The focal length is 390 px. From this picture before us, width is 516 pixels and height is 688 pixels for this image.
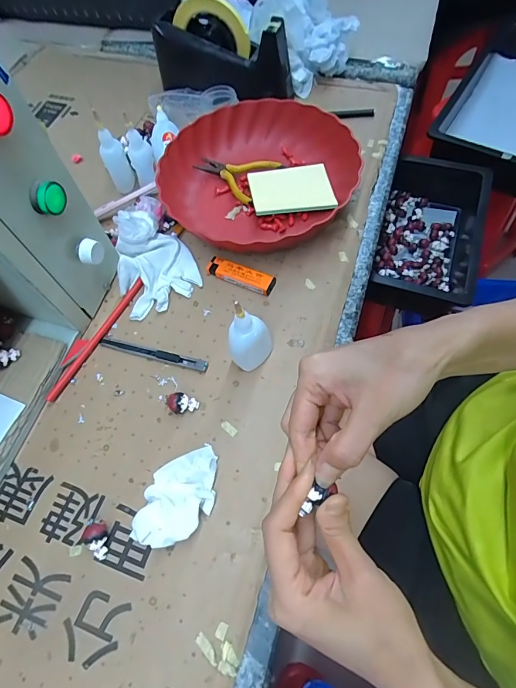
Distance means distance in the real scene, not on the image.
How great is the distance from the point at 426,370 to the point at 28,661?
0.380 meters

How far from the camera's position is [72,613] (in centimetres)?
32.7

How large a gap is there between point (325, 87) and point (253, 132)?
172 millimetres

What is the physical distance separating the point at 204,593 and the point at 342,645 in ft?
0.513

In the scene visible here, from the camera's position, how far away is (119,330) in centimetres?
44.7

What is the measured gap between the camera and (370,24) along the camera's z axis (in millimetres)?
818

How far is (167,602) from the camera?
0.324 metres

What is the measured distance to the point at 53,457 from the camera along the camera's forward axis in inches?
15.23

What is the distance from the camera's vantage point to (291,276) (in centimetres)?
45.7

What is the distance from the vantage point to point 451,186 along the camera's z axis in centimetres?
78.2

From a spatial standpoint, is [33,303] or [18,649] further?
[33,303]

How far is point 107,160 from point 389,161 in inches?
15.10

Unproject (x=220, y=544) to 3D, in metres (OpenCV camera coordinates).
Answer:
(-0.032, 0.173, 0.339)

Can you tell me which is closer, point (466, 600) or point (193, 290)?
point (466, 600)

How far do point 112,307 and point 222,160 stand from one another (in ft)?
0.887

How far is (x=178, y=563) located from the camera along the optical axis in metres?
0.336

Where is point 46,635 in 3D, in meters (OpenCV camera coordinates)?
(-0.173, 0.239, 0.322)

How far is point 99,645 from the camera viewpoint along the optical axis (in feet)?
1.031

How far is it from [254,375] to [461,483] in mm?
223

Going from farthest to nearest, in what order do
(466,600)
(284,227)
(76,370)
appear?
(284,227) → (76,370) → (466,600)

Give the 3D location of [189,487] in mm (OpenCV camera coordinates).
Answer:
(-61, 129, 354)

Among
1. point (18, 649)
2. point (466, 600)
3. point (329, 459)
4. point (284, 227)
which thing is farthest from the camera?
point (284, 227)

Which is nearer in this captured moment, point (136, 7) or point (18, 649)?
point (18, 649)
